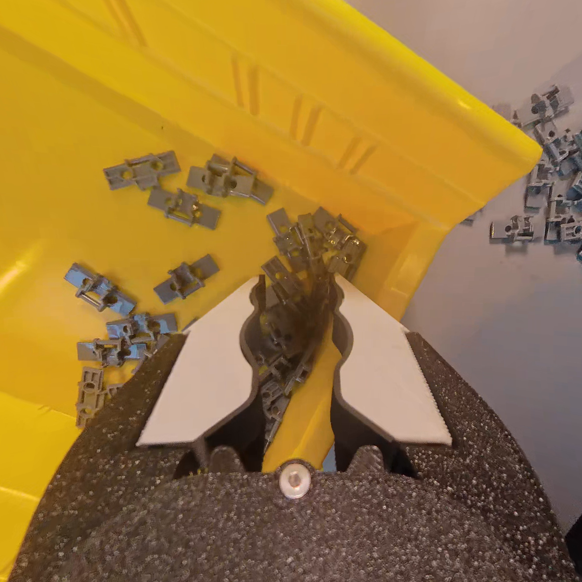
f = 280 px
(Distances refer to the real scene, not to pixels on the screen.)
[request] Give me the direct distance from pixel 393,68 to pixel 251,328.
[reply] 86 mm
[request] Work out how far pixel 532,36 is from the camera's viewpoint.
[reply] 173 mm
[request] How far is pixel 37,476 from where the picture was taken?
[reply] 136 mm
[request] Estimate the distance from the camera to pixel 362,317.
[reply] 101 mm
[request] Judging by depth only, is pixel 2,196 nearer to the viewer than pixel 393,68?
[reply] No
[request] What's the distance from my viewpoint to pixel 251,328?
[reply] 101 mm
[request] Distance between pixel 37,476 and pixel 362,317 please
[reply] 174 mm
